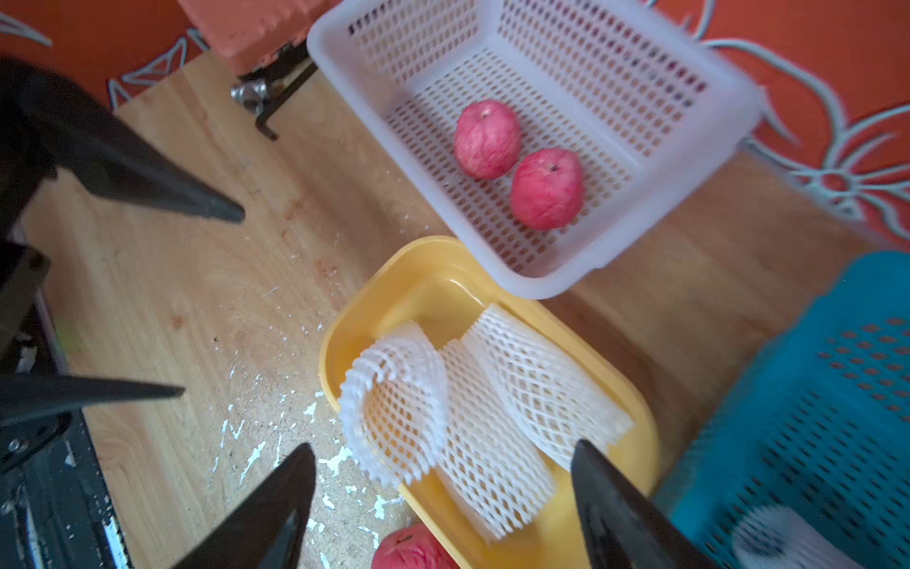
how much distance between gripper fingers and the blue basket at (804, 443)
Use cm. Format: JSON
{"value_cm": 35.1}
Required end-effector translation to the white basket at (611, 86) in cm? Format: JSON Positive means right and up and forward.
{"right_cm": 18.7, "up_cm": 10.8, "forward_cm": 35.5}
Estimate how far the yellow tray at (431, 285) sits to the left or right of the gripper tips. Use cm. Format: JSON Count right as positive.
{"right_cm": -1.7}
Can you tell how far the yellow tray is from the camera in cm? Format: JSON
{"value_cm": 33.5}
